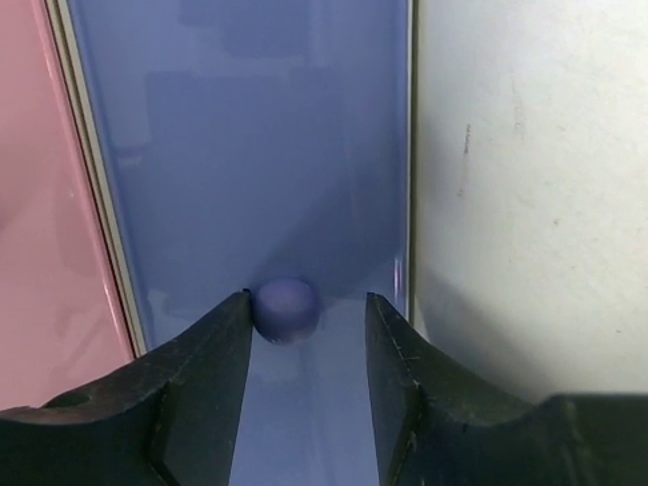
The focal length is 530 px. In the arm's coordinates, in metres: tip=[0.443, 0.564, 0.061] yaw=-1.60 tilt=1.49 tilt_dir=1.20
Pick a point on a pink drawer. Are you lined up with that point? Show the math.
Pink drawer: pixel (15, 327)
Spot straight below the gripper: (307, 305)
Offset right in the image ≈ 0.006 m (measured parallel to the ground, though from here the point appears left of the landing spot)
Offset up in the image ≈ 0.002 m
Image right, in the arm's axes = (cos(yaw), sin(yaw)) = (cos(-1.60), sin(-1.60)) = (-0.029, -1.000)
Image up, in the arm's axes = (-sin(yaw), cos(yaw)) = (1.000, -0.029)
Move = offset right * image right + offset up * image up = 0.006 * (-0.029, -1.000) + 0.002 * (1.000, -0.029) = (0.002, -0.006) m
Goal = tip + move = (0.443, 0.564) + (0.002, -0.006) = (0.445, 0.558) m
Length of the move = sqrt(0.002^2 + (-0.006)^2) = 0.006 m
Lined up (within 0.02 m)? 0.006 < 0.02, so yes
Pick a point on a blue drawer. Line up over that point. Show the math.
Blue drawer: pixel (243, 47)
Spot straight below the gripper: (307, 305)
Offset right in the image ≈ -0.007 m
Offset up in the image ≈ 0.069 m
Image right, in the arm's axes = (cos(yaw), sin(yaw)) = (cos(-1.60), sin(-1.60)) = (-0.029, -1.000)
Image up, in the arm's axes = (-sin(yaw), cos(yaw)) = (1.000, -0.029)
Move = offset right * image right + offset up * image up = -0.007 * (-0.029, -1.000) + 0.069 * (1.000, -0.029) = (0.069, 0.005) m
Goal = tip + move = (0.443, 0.564) + (0.069, 0.005) = (0.512, 0.569) m
Length of the move = sqrt(0.069^2 + 0.005^2) = 0.069 m
Lined up before moving (within 0.02 m)? 0.069 >= 0.02, so no
